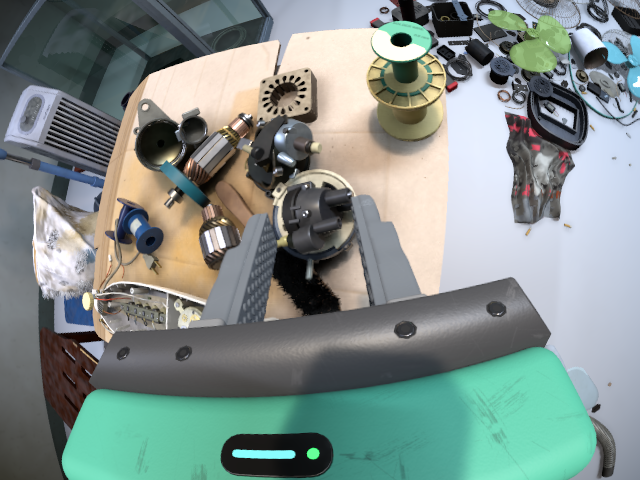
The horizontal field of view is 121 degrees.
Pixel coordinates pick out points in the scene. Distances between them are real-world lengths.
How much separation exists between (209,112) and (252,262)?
14.64 inches

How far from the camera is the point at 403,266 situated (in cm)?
9.4

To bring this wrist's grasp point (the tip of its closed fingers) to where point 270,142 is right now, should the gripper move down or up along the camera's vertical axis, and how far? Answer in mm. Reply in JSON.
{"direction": "up", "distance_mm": 81}

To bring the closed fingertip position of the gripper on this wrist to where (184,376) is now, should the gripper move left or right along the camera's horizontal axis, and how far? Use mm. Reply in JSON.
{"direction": "left", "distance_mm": 26}

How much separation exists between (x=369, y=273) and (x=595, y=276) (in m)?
1.058

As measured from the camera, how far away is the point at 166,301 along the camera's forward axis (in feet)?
1.196

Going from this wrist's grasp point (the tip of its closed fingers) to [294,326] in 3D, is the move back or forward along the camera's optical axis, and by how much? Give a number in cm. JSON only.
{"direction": "back", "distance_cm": 8.7}

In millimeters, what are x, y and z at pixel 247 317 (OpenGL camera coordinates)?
(-24, -26, -98)

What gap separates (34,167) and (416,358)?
4.527 ft

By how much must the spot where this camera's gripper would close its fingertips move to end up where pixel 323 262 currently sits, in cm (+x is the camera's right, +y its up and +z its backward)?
(0.7, -3.3, -16.1)

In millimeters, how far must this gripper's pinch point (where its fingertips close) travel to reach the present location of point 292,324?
91

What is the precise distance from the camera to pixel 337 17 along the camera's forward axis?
1.112 m

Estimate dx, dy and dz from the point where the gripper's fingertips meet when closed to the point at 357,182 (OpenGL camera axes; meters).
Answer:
(0.043, 0.051, -0.161)

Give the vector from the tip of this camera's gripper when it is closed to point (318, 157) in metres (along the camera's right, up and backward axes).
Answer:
(0.002, 0.083, -0.179)

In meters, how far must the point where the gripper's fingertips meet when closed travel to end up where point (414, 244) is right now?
0.166

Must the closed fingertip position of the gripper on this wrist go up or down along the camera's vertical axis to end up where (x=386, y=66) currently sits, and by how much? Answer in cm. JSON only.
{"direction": "up", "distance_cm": 15.3}

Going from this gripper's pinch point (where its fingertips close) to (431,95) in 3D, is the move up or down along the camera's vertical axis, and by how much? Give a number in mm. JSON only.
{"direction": "up", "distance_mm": 118}

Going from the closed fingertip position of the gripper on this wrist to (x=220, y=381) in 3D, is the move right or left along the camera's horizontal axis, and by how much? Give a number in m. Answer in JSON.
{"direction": "left", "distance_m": 0.017}

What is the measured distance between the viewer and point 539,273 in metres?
0.758

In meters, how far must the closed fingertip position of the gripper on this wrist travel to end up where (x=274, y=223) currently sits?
0.149
